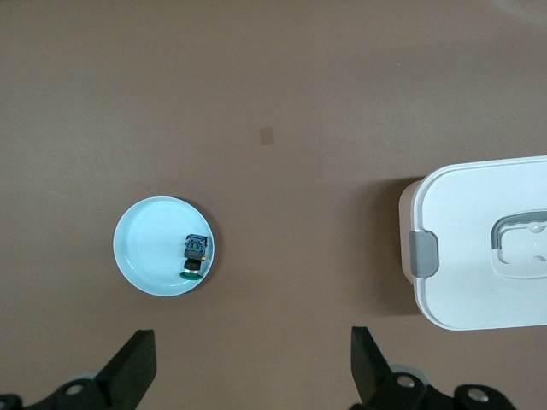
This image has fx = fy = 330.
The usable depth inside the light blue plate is 1.6cm.
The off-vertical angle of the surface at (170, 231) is 90 deg.
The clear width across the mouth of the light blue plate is 17.2cm.
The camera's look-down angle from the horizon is 85 deg.
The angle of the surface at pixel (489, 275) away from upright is 89 deg.
